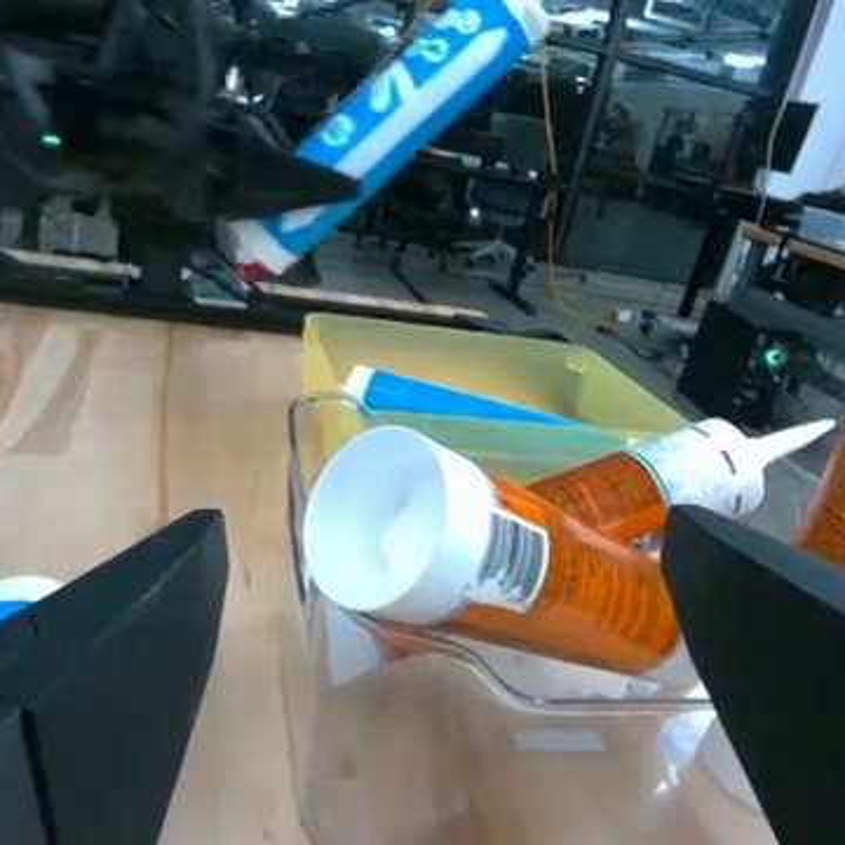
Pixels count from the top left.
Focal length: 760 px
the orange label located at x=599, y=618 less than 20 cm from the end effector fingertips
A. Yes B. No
A. Yes
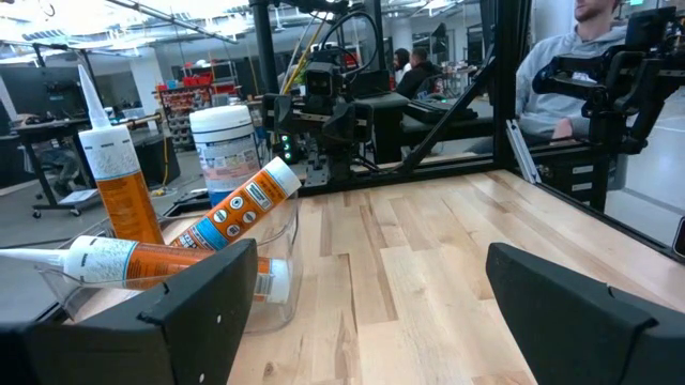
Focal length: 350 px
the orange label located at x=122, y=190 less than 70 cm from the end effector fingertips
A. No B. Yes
B. Yes
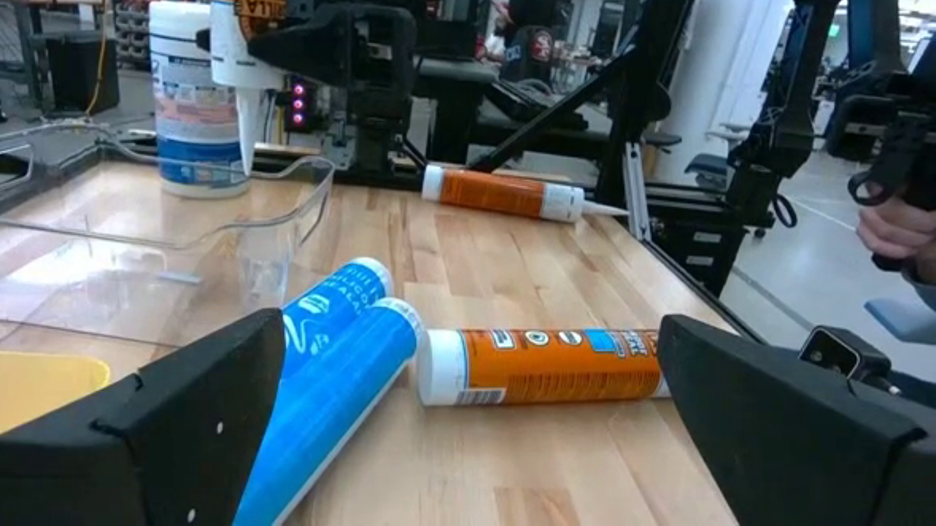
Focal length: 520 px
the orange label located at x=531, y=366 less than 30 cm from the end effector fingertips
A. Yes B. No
A. Yes
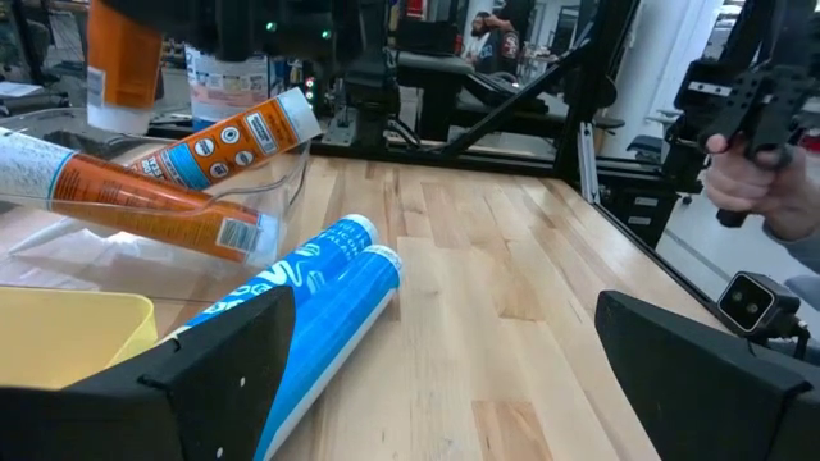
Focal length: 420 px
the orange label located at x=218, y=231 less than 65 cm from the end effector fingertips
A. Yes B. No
A. Yes
